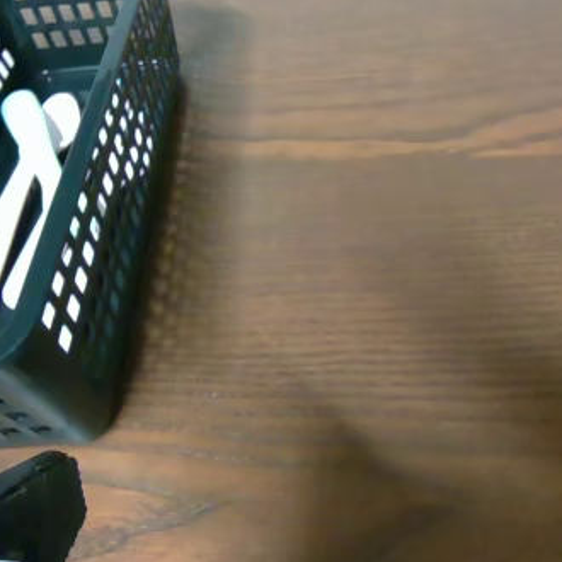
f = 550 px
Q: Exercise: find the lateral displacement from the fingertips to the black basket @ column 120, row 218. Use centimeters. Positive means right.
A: -8.9
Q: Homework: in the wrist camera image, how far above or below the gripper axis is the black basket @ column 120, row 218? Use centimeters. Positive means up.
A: 0.8
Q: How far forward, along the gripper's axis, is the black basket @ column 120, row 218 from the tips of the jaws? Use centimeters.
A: 14.7
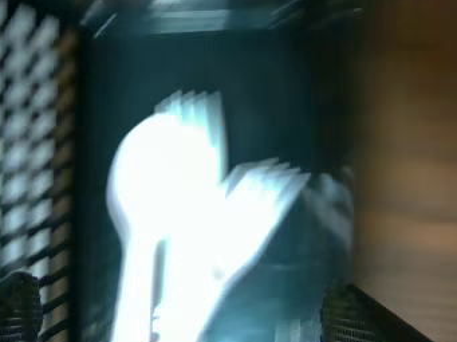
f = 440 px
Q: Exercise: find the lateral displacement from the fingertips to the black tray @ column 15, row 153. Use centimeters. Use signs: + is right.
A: -6.3
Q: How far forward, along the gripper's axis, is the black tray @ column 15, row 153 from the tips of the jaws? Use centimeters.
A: 7.8
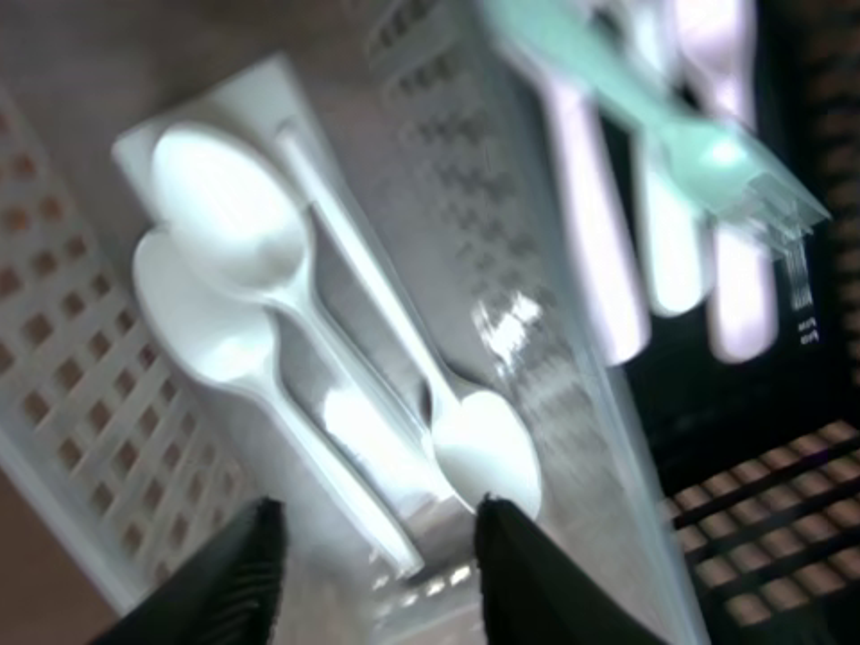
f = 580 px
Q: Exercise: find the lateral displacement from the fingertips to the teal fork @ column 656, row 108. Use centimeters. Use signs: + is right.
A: 8.9
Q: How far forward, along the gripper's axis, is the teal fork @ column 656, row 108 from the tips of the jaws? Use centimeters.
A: 12.1
